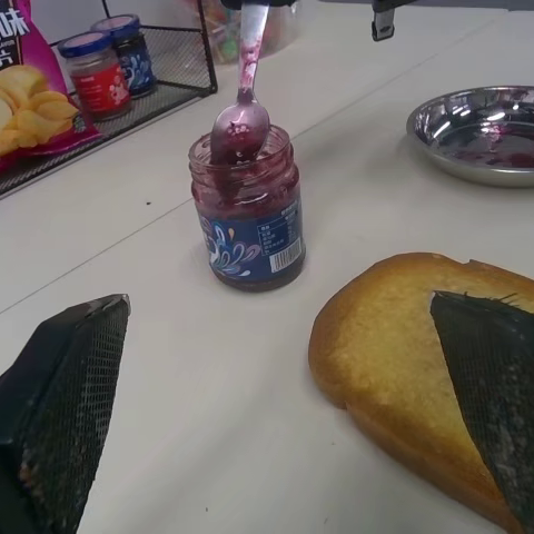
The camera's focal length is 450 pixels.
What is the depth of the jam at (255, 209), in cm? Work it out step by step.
Physical size: about 5.4 cm
Edges: (199, 217), (301, 203)
Size in pixels = sqrt((301 - 199)^2 + (217 - 203)^2) = 103 px
Distance = focal length * physical size / size in pixels = 450 * 5.4 / 103 = 23.6 cm
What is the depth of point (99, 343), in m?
0.08
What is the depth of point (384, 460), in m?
0.17
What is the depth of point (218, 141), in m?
0.21
